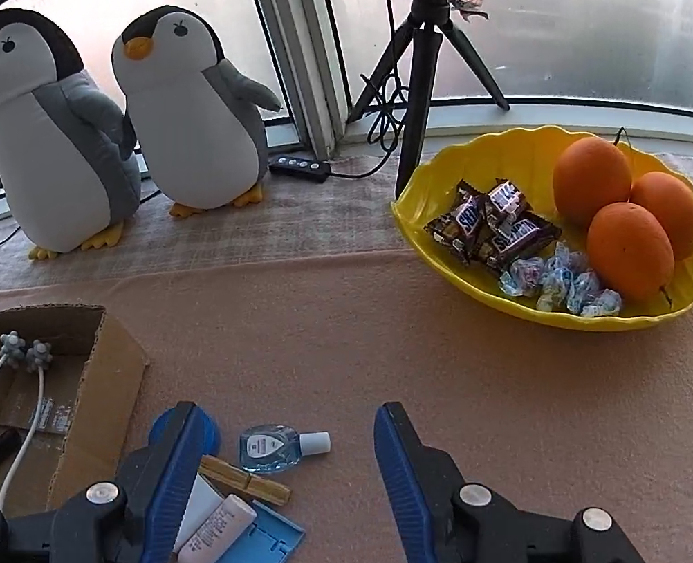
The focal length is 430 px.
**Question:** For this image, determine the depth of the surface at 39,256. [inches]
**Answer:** 16.9 in.

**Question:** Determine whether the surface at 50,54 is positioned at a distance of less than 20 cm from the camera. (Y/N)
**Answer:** N.

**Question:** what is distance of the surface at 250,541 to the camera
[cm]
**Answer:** 21.0 cm.

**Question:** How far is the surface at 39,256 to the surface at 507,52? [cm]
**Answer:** 60.3 cm.

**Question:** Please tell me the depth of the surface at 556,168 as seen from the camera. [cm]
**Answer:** 32.4 cm.

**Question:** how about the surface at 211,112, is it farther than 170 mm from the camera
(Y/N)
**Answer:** Y.

